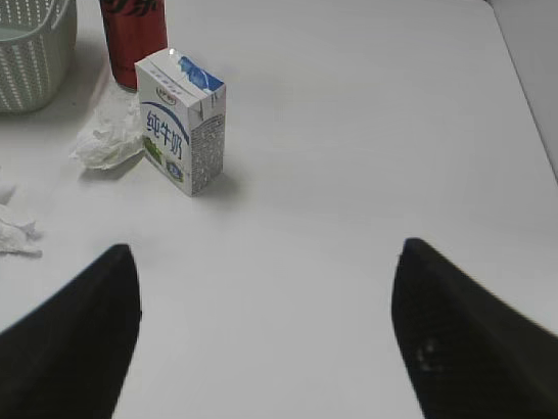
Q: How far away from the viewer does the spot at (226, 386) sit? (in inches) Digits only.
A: 13
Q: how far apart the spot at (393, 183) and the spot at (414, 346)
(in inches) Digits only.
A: 14
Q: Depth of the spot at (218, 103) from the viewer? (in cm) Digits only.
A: 36
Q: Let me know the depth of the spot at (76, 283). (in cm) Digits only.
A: 10
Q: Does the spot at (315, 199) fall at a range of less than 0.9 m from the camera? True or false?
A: True.
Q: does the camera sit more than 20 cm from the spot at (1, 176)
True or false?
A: True.
